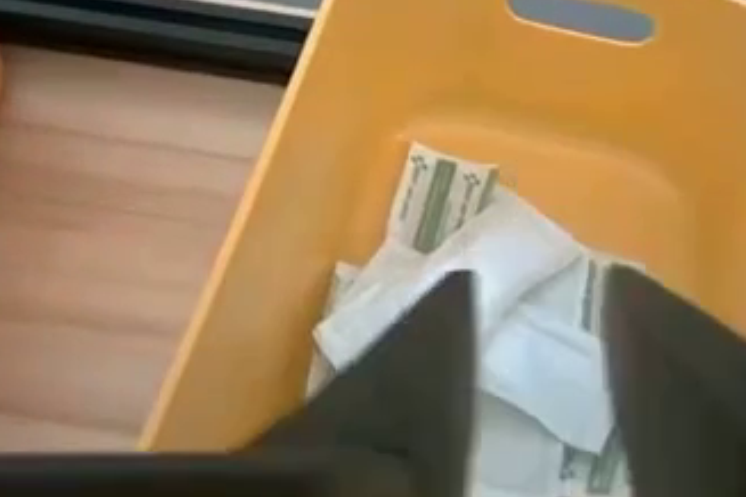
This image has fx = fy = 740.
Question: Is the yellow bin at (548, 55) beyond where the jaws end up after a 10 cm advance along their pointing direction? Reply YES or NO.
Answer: YES.

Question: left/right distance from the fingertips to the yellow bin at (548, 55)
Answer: 0.6 in to the right.

